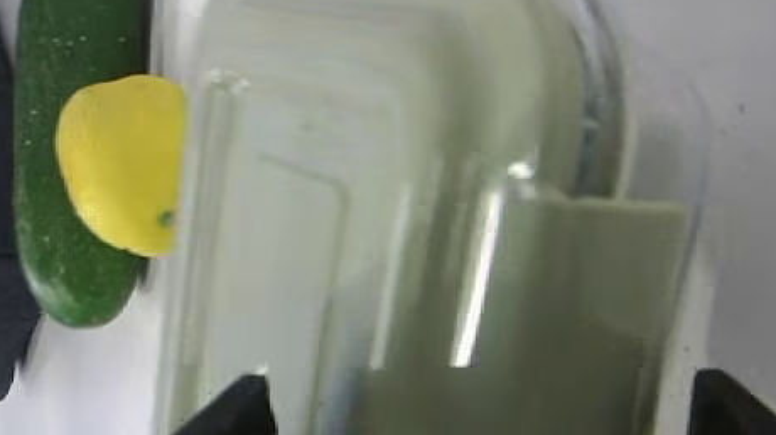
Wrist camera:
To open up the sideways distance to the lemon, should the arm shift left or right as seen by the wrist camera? right
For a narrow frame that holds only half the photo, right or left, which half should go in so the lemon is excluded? right
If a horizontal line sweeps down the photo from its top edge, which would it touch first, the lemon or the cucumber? the cucumber
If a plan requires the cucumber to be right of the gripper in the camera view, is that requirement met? no
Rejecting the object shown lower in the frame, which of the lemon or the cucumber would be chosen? the cucumber
